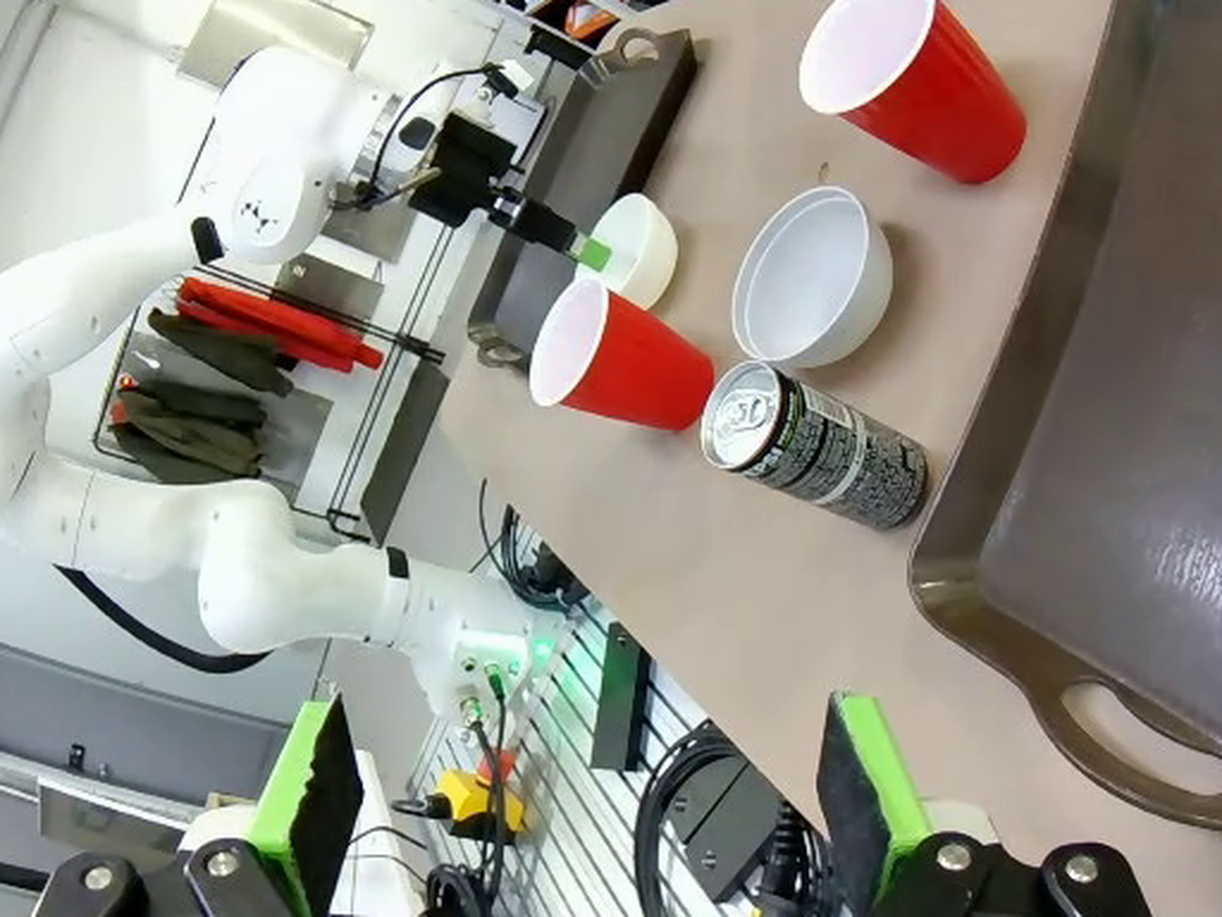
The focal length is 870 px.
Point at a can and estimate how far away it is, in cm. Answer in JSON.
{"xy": [793, 438], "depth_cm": 37.0}
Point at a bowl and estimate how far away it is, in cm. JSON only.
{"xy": [815, 275], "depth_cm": 52.9}
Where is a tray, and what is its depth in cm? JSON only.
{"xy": [1122, 538], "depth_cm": 31.0}
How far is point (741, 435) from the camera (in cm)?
37.9
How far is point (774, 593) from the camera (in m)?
0.494
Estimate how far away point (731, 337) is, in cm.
61.4
